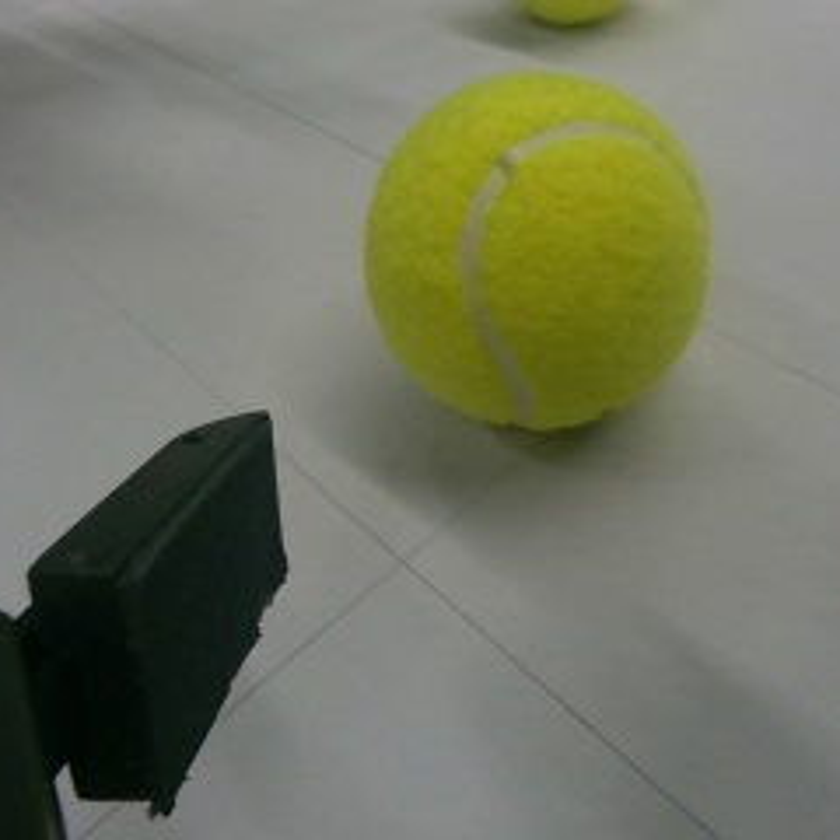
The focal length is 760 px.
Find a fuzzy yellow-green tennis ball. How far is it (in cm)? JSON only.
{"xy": [537, 236], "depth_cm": 11.9}
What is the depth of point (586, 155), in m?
0.120
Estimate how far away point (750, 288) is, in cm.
19.2
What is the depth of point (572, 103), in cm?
12.5
